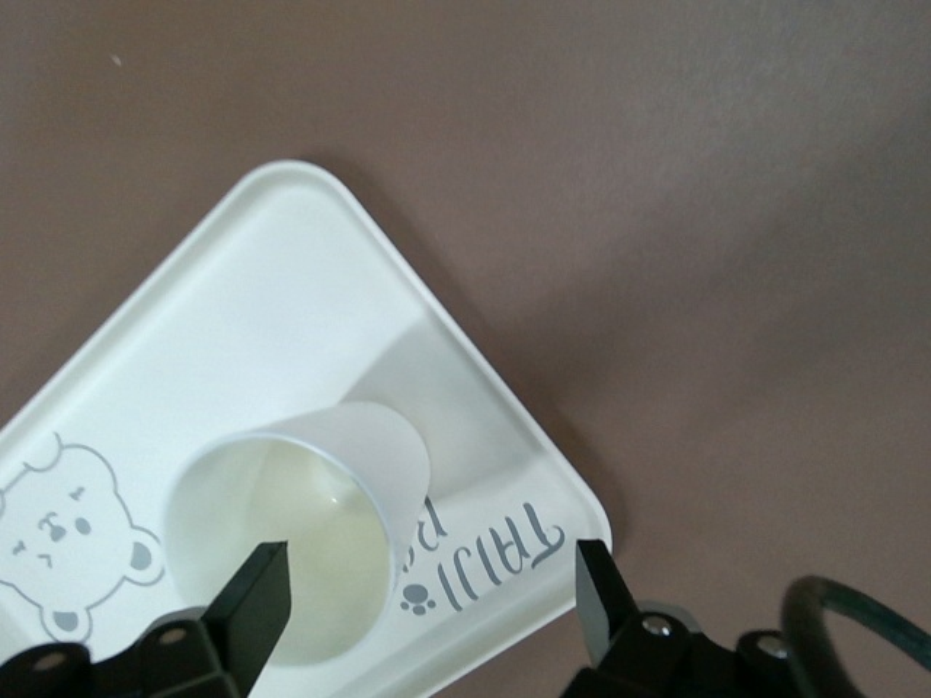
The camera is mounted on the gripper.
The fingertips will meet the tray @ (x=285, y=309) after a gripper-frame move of 2.6 in to the left, 2.7 in up and 3.4 in forward.
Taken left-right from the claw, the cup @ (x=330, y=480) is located 1.9 in to the left.
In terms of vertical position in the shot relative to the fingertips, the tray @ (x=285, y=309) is further up.
